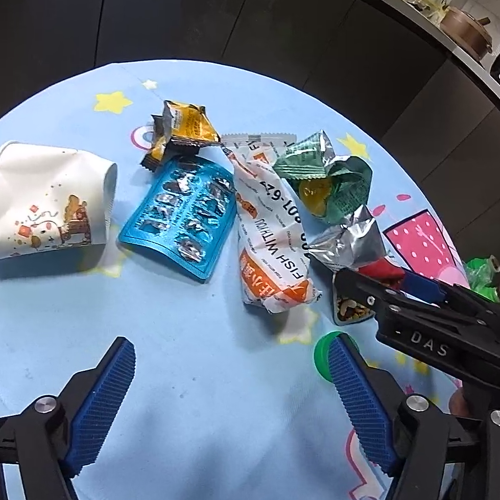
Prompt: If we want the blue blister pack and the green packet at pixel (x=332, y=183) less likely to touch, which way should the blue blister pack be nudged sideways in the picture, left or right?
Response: Left

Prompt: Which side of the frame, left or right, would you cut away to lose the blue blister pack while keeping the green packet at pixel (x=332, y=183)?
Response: Left

